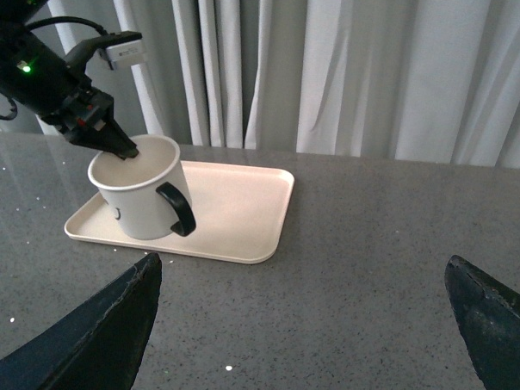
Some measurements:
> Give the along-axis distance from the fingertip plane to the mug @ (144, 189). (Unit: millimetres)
258 mm.
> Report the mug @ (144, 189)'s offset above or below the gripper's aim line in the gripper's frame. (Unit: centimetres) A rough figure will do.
Down by 13 cm.
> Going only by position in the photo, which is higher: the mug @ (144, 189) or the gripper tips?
The mug @ (144, 189).
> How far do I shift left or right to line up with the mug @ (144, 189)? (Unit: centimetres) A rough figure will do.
Left by 16 cm.
